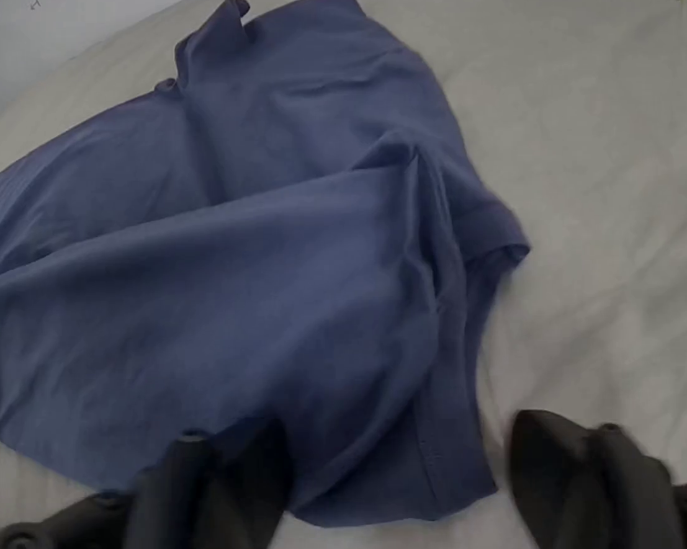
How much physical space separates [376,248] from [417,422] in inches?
2.36

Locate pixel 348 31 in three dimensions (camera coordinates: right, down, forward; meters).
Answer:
(-0.003, -0.198, 0.245)

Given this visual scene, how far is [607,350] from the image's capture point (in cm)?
10.3

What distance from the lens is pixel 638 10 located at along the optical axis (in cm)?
20.7

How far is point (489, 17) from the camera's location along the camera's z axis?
231mm

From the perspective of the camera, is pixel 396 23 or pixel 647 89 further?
pixel 396 23

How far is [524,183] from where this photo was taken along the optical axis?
145 millimetres

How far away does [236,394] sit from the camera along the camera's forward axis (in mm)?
104

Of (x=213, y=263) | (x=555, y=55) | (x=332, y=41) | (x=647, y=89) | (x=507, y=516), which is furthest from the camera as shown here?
(x=332, y=41)

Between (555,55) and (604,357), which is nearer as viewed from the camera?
(604,357)

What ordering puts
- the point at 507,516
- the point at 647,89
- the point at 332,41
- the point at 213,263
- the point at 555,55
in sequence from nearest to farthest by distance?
1. the point at 507,516
2. the point at 213,263
3. the point at 647,89
4. the point at 555,55
5. the point at 332,41

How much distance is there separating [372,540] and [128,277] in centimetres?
13.0

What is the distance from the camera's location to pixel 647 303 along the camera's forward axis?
0.343ft

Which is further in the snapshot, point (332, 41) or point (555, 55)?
point (332, 41)

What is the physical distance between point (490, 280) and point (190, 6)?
773mm

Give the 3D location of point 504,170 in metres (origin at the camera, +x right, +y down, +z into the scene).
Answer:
(0.076, -0.050, 0.151)

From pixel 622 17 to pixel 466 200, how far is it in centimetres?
31.4

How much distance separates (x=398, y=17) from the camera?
0.261 meters

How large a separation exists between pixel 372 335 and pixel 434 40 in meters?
0.236

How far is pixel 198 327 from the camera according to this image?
0.118 meters

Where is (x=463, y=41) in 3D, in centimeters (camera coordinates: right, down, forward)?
(8.4, -17.5, 21.5)

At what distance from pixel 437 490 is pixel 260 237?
10.3 cm

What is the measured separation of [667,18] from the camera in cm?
19.0
